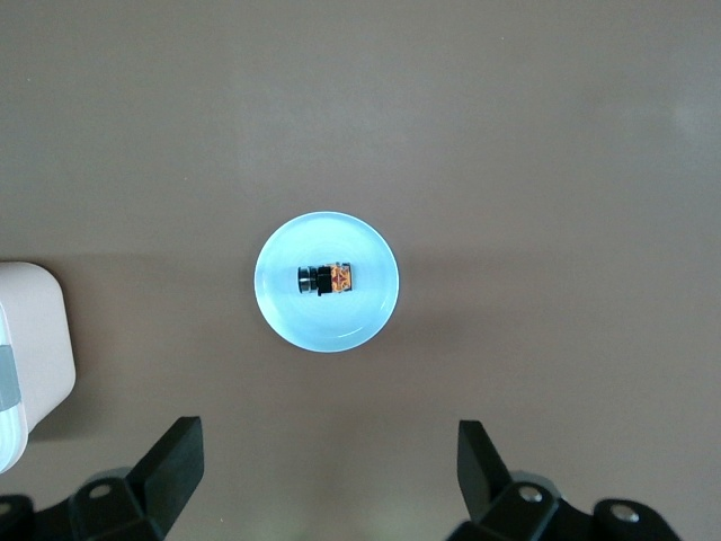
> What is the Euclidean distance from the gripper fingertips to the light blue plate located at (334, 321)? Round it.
About 0.42 m.
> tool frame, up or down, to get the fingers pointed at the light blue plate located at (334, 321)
Down.
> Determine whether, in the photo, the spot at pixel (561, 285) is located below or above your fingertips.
Above.
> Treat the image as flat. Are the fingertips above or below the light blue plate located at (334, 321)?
Below.
